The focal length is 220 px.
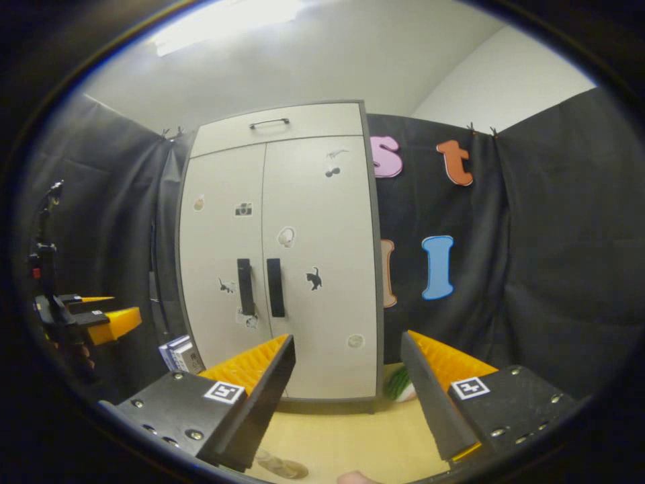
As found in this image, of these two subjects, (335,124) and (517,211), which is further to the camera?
(517,211)

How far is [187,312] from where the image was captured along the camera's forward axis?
0.466 meters

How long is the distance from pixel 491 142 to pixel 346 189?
1.107 metres

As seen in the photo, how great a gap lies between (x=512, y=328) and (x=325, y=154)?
1173 millimetres

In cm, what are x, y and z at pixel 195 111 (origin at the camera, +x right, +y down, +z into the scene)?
(-146.1, -162.0, 163.4)

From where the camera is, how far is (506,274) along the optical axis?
767mm

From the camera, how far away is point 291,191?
480 mm

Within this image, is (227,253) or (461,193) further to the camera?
(461,193)

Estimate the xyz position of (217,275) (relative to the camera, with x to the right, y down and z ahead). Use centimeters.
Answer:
(-26.1, 9.2, 48.0)

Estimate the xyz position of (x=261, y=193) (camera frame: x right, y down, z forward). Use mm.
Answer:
(-147, -129, 488)

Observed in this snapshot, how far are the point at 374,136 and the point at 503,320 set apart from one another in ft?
3.998

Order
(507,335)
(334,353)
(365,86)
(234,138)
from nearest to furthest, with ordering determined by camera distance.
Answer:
(334,353), (234,138), (507,335), (365,86)

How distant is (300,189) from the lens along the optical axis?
47.9cm

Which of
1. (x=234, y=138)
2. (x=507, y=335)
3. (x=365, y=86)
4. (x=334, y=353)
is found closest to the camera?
(x=334, y=353)

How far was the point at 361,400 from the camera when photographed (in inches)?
17.18

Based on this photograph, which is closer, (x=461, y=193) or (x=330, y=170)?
(x=330, y=170)

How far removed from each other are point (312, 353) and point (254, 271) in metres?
0.258

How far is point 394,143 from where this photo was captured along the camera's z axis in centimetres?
83.7

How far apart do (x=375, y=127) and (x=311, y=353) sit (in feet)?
3.382

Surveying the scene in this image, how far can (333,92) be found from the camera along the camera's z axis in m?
1.770

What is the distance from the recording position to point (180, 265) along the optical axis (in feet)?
1.533

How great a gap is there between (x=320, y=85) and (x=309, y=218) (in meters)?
2.123

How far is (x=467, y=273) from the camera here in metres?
0.795
